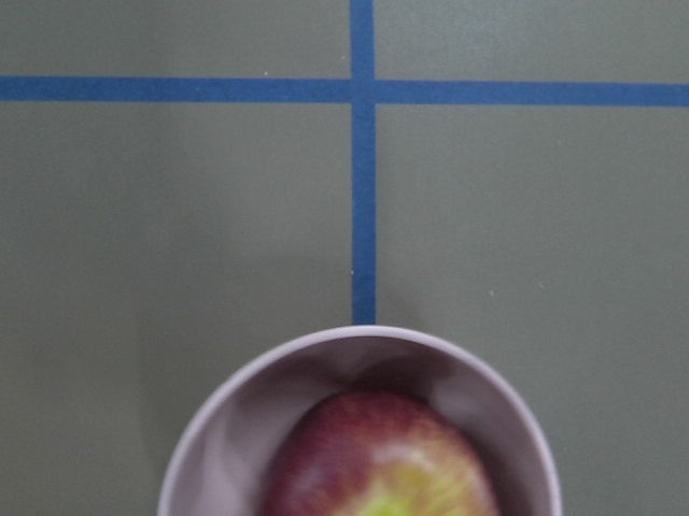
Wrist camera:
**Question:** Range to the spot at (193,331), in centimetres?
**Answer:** 21.5 centimetres

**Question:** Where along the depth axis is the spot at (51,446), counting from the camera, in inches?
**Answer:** 8.3 inches

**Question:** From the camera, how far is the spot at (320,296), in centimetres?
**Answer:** 22.0 centimetres

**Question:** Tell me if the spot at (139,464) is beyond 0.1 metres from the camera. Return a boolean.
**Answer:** true

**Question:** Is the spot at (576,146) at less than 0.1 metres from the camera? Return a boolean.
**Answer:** false

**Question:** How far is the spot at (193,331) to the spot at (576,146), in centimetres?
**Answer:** 19.1 centimetres

